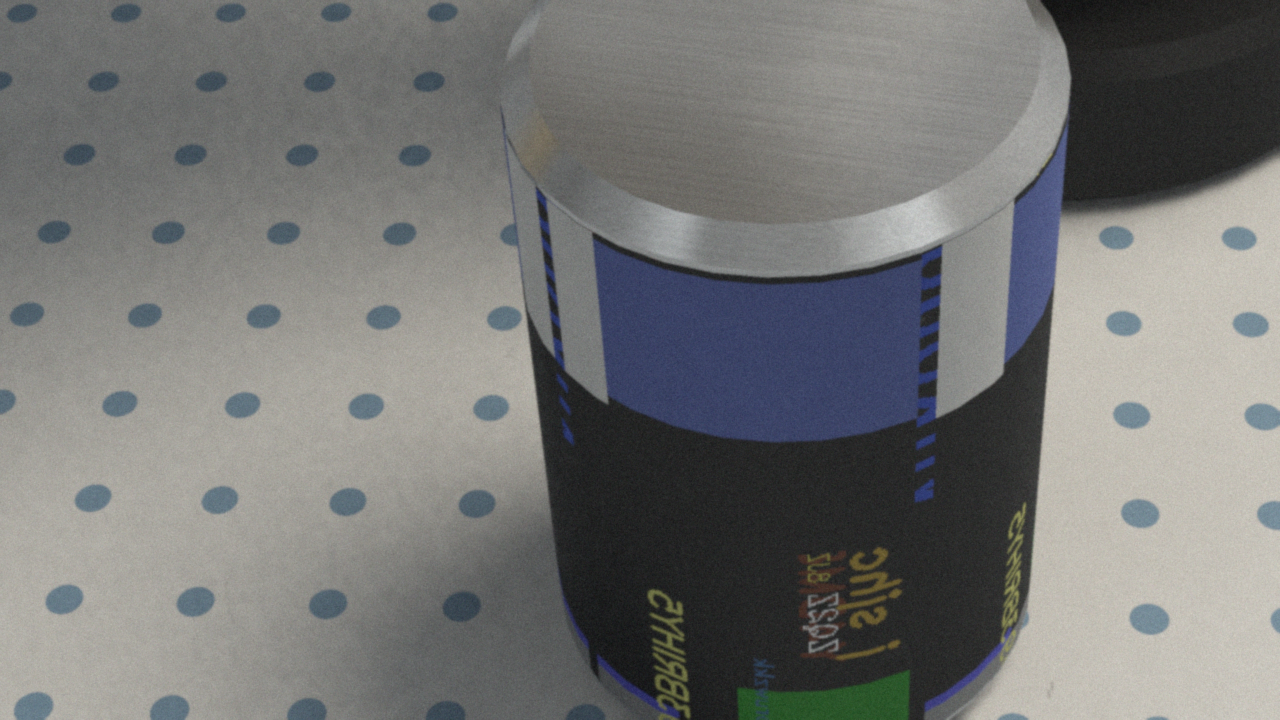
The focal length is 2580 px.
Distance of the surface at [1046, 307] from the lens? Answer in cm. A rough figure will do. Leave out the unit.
35

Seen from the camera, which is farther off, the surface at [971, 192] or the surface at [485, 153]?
surface at [485, 153]

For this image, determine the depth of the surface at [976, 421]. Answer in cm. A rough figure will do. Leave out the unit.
34

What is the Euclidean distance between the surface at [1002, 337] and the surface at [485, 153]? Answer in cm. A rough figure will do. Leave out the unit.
18

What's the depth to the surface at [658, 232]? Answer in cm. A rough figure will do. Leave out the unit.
31

